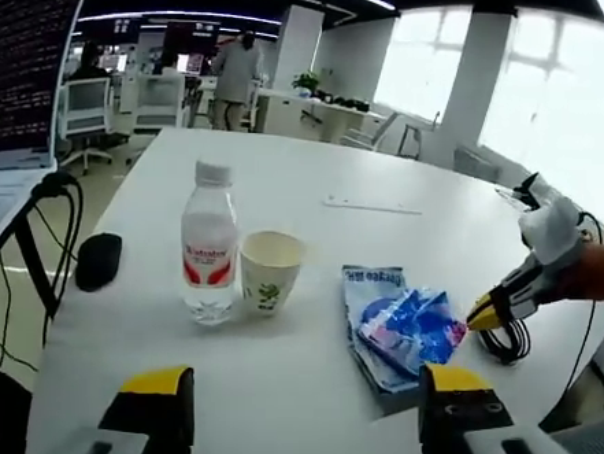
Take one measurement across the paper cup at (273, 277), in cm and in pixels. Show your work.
Real size ≈ 9.2 cm
Edges: (273, 232), (273, 313)
Size in pixels = 313 - 232 = 81 px
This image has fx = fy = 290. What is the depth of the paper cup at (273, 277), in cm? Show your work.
Depth = focal length × real size / size in pixels = 290 × 9.2 / 81 = 32.9 cm
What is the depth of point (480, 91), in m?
2.439
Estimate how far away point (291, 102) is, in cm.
306.9
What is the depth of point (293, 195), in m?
0.636
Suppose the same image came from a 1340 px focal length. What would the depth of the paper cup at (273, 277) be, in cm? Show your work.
Depth = focal length × real size / size in pixels = 1340 × 9.2 / 81 = 152.2 cm
